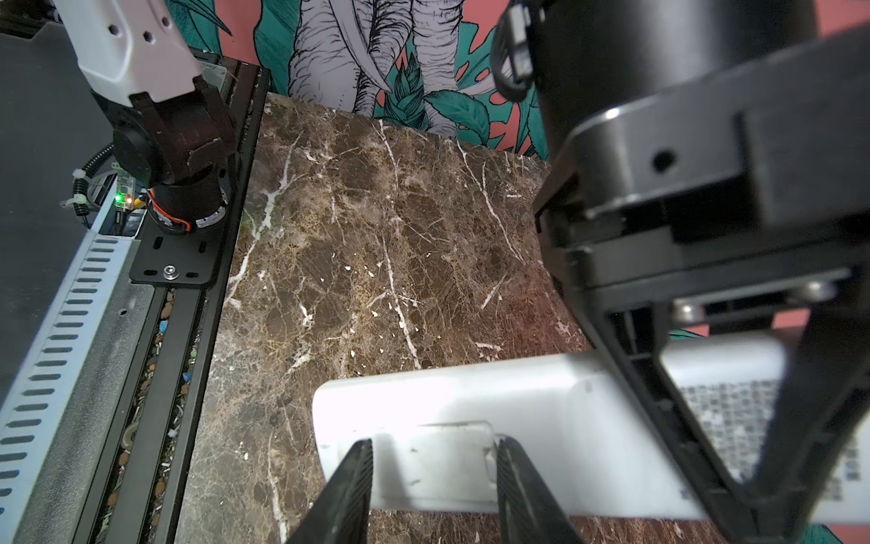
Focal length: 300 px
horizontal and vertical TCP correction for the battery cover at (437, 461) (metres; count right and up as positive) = 0.00, -0.01
